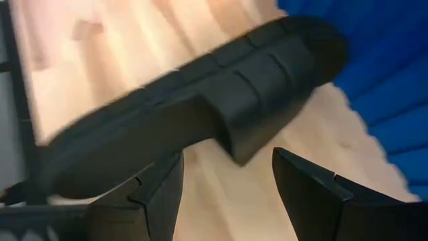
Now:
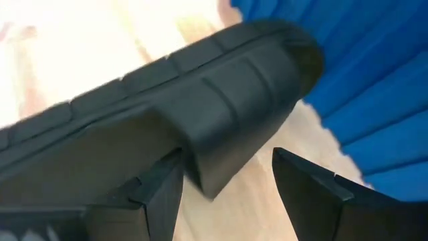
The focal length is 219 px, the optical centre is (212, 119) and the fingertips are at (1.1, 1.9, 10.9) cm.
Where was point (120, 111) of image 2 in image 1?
[175, 96]
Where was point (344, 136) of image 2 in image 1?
[370, 118]
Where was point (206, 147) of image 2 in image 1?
[237, 125]
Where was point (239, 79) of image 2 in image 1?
[265, 71]
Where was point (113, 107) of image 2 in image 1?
[170, 93]
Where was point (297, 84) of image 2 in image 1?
[315, 73]
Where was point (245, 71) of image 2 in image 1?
[269, 65]
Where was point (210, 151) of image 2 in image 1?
[240, 127]
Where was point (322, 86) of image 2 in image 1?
[350, 70]
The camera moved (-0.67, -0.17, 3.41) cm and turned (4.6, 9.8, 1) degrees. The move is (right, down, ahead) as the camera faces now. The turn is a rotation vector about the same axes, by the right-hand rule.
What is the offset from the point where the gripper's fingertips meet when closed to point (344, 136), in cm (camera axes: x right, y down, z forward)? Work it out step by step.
Match in image 1: (370, 118)
Lens distortion: small
With the camera's turn undone = (370, 118) rotated by (-4.6, -9.8, -1) degrees = (319, 133)
Parallax in x = 319 - 344 = -25 px
Pixels from centre = 319 - 212 = 107 px
Depth = (focal length * move right - pixels from centre * move ahead) / parallax = (219 * (-0.67) - 107 * 3.41) / (-25) = (-146.73 - 364.87) / (-25) = -511.6 / (-25) = 20.5 cm
Right of the camera ~ 12.5 cm
Down from the camera ~ 1.7 cm
From the fingertips = (right, down, depth) - fingertips = (12.5, 1.7, 20.5) - (1.1, 1.9, 10.9) = (11.4, -0.2, 9.6) cm
If I closed now, would that point be between the fingertips? no
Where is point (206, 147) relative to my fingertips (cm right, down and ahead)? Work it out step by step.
Match in image 1: (237, 125)
Lens distortion: small
With the camera's turn undone = (237, 125) rotated by (-4.6, -9.8, -1) degrees = (200, 143)
Parallax in x = 200 - 206 = -6 px, too small to triangulate
Depth ~ 10.2 cm
Right of the camera = (x - centre x) * depth / focal length = (206 - 212) * 10.2 / 219 = -0.3 cm
Down from the camera = (y - centre y) * depth / focal length = (147 - 119) * 10.2 / 219 = 1.3 cm
From the fingertips = (right, down, depth) - fingertips = (-0.3, 1.3, 10.2) - (1.1, 1.9, 10.9) = (-1.4, -0.6, -0.7) cm
If I closed now, would that point be between the fingertips? yes
